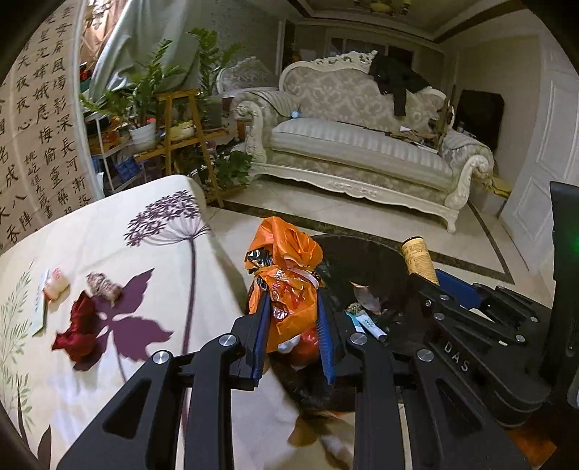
**Question:** Could you estimate how far the surface at (129, 129) is from the camera, in centimetres? Number only.
**Answer:** 93.7

**Question:** Seen from the camera, which is farther off, the orange bag near (286, 286) or the surface at (169, 238)?
**Answer:** surface at (169, 238)

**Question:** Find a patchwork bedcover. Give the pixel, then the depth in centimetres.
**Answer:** Not in frame.

**Question:** Depth of the surface at (336, 239) from the viewer, in centimetres? Number only.
**Answer:** 36.5

